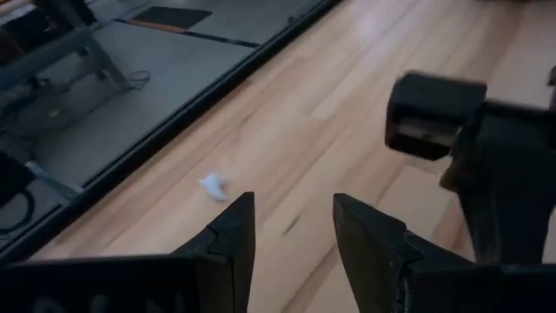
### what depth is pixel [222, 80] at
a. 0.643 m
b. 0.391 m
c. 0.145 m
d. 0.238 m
b. 0.391 m

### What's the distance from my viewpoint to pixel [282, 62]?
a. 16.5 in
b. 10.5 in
a. 16.5 in

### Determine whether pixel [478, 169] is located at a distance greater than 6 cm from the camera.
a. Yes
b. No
a. Yes

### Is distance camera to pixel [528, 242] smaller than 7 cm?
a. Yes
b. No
b. No

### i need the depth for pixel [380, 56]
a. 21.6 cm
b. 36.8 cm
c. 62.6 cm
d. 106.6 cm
b. 36.8 cm

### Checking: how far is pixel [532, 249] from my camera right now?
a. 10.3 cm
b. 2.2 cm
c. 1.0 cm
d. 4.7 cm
a. 10.3 cm

